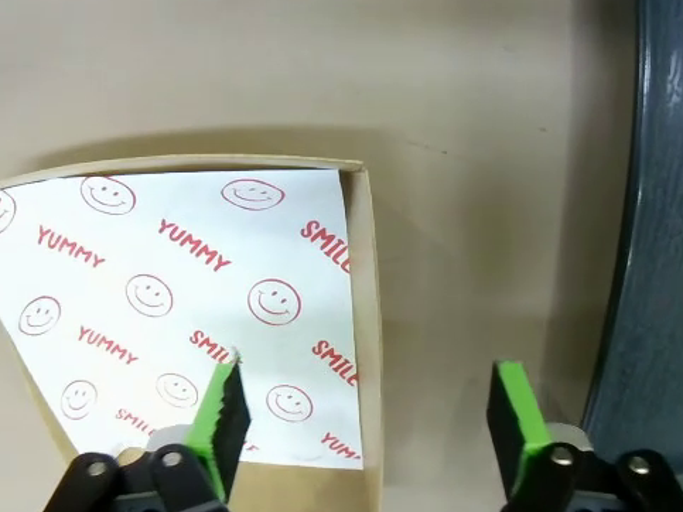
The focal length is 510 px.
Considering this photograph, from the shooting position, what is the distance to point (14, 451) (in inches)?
9.26

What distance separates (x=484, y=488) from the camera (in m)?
0.195

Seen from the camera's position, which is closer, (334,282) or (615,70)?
(615,70)

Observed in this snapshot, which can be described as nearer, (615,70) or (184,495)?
(184,495)

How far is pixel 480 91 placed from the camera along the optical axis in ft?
0.447

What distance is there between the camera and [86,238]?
14.7 cm

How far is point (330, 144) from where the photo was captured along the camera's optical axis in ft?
0.485

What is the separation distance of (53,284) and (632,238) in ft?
0.615

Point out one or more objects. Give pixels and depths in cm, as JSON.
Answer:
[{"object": "empty box", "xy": [369, 311], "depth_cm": 16.7}]

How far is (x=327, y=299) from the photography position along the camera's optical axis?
0.552 feet

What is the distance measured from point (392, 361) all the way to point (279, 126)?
0.286 ft

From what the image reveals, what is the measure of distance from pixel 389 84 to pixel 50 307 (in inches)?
5.30

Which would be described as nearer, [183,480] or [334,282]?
[183,480]

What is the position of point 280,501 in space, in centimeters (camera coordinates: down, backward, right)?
(10.1, -19.4, -2.5)

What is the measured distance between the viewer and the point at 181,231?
0.152 m

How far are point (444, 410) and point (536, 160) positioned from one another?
9.6 cm

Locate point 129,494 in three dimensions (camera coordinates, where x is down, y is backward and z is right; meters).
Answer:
(0.049, -0.091, -0.044)

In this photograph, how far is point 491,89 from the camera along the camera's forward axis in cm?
13.5
